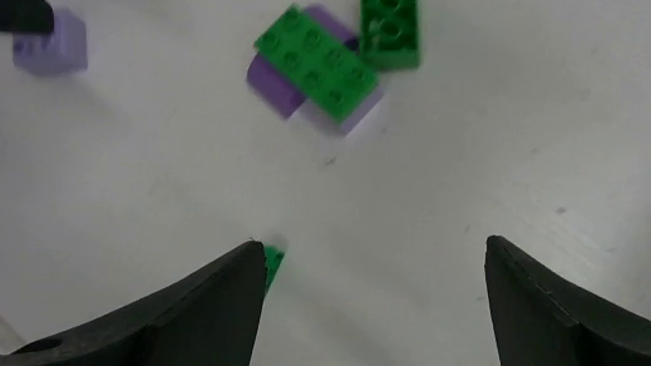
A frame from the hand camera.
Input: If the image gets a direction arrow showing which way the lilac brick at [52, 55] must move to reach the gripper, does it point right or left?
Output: right
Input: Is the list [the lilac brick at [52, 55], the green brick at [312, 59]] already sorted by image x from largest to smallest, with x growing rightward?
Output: no
